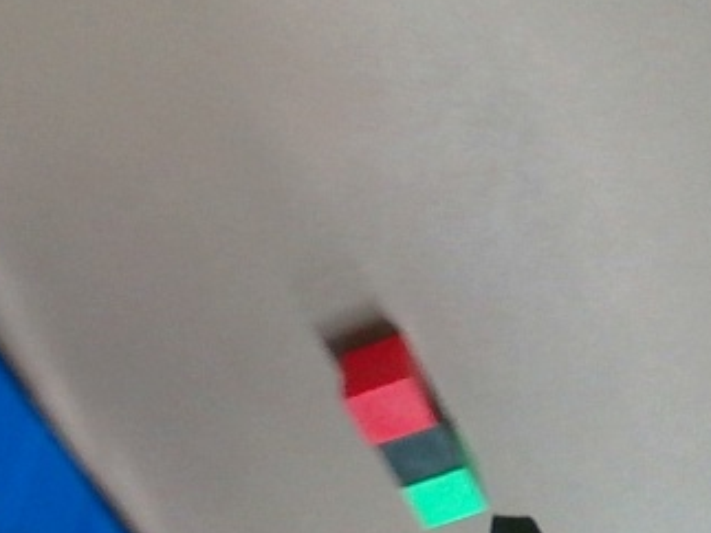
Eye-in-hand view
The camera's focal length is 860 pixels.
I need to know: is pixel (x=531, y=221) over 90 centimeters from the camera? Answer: Nope
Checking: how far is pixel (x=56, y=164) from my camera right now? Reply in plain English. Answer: Somewhere near 37.2 centimeters.
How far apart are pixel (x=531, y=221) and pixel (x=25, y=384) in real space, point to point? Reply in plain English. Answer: That's roughly 26.8 centimeters.
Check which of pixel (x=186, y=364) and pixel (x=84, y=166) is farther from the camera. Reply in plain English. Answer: Pixel (x=186, y=364), I'd say.
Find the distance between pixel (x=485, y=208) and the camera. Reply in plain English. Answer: Maybe 39.7 centimeters.
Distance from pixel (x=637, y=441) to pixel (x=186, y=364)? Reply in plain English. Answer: Looks like 24.7 centimeters.
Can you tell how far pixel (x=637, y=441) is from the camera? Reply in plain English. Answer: Roughly 47.6 centimeters.
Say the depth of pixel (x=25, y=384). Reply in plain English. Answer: That's 43.3 centimeters.
